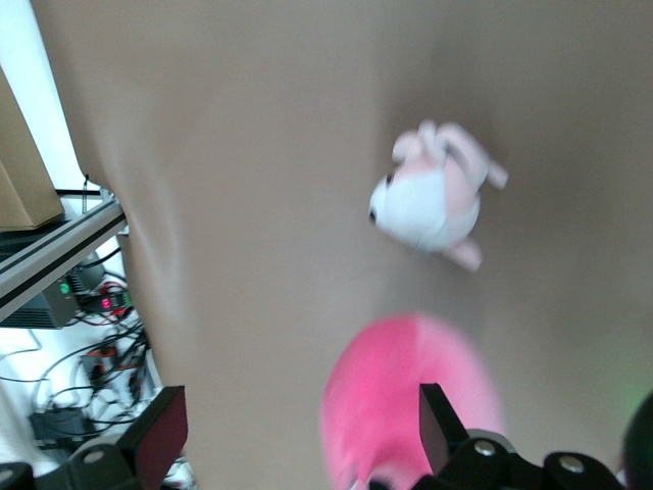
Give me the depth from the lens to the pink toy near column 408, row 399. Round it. 29 centimetres
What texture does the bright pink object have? It looks soft and fuzzy, like plush fur.
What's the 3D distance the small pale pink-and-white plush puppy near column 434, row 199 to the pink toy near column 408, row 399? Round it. 20 centimetres
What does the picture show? A robot gripper's view of a bright pink fuzzy toy and a small pale pink-and-white plush on a plain beige surface, with wires and electronics off to the left.
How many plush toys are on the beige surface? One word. Two
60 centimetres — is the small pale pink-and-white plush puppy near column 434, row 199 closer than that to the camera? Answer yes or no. yes
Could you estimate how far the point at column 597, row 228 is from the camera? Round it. 55 centimetres
